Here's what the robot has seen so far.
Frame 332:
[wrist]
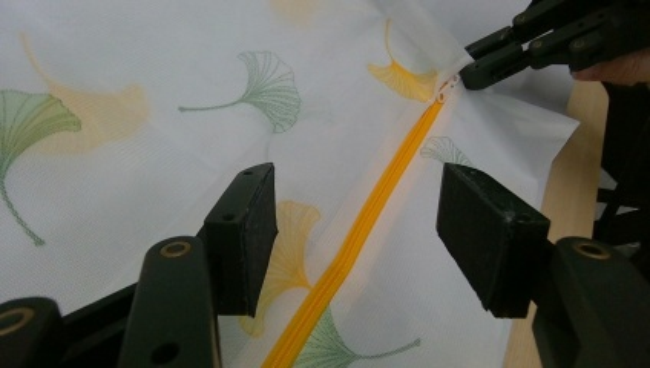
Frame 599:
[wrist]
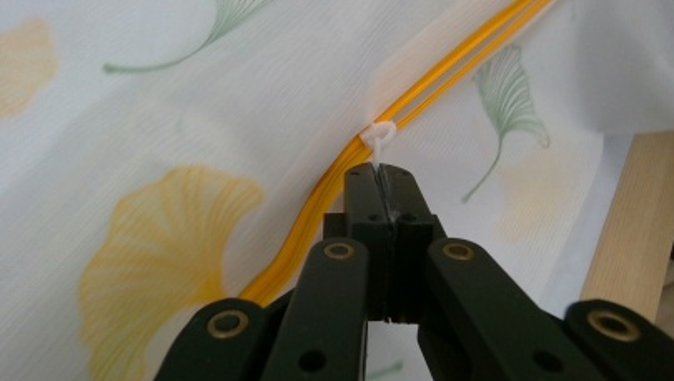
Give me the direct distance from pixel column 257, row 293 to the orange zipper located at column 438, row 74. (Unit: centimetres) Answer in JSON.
{"value_cm": 11.4}
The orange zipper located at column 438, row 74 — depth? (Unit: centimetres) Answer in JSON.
{"value_cm": 15.2}
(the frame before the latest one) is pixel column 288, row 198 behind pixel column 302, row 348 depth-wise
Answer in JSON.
{"value": true}
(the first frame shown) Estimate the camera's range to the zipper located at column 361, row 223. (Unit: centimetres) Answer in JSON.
{"value_cm": 17.1}
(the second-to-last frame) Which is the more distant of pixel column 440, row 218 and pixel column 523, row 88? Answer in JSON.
{"value": "pixel column 523, row 88"}
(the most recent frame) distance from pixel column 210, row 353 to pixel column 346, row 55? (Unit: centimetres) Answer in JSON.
{"value_cm": 11.5}
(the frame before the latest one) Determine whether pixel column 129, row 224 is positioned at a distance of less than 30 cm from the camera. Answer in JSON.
{"value": true}
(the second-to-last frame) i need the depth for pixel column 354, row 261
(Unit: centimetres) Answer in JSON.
{"value_cm": 16.2}
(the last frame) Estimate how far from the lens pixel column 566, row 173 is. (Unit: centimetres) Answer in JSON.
{"value_cm": 16.8}
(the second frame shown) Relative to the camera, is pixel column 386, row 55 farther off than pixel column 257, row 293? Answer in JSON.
{"value": true}
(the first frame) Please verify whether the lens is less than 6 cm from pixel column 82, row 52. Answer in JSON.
{"value": false}
